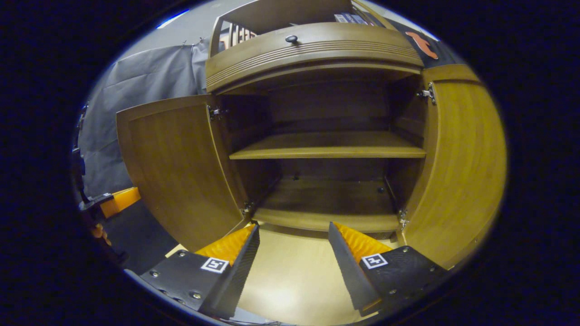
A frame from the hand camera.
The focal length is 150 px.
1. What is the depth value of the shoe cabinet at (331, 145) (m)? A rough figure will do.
0.37m.
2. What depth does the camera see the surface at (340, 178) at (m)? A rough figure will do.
0.70m.
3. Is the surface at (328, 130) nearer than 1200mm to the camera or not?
Yes.
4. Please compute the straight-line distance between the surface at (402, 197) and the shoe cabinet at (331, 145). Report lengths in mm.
312mm.
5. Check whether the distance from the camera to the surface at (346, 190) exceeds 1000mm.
No.
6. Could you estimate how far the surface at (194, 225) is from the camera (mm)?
302mm.
